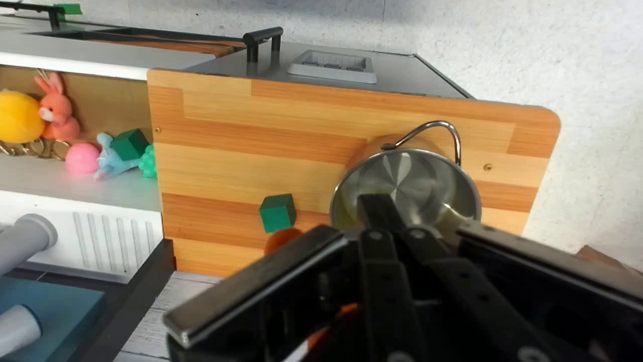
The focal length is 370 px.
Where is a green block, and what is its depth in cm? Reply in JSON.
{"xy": [278, 211], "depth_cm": 36.9}
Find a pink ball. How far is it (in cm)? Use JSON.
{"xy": [81, 160], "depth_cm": 47.4}
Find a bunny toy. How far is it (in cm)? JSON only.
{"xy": [61, 128], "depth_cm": 46.8}
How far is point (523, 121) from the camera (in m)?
0.332
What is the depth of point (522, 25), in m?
0.753
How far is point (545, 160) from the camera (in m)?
0.345
